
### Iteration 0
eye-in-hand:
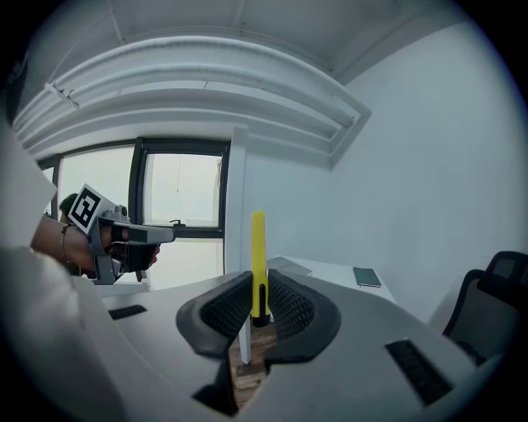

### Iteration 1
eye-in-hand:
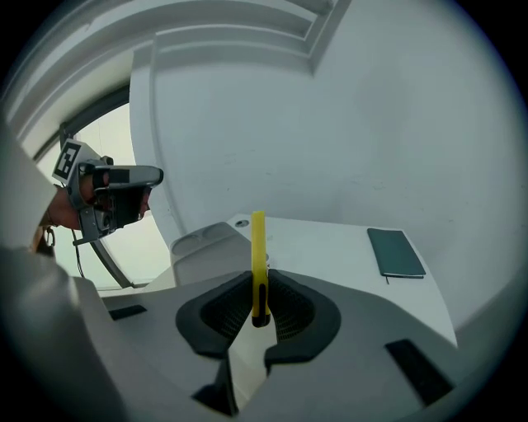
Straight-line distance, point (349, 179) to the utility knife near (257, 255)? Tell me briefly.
Best guess: 715mm.

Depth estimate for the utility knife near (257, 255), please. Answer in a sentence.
It's about 112mm away.

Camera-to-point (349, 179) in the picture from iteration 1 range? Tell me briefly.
About 605mm.

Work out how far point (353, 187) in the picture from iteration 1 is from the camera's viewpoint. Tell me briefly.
Roughly 591mm from the viewpoint.

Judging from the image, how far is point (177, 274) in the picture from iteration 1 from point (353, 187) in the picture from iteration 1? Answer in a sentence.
It comes to 813mm.

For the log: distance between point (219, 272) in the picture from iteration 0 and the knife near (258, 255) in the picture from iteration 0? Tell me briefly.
About 1361mm, straight-line.

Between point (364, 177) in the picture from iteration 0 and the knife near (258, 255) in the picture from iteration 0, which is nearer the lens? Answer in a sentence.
The knife near (258, 255) in the picture from iteration 0 is nearer the lens.

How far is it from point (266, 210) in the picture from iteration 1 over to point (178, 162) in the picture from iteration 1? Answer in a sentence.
It comes to 537mm.

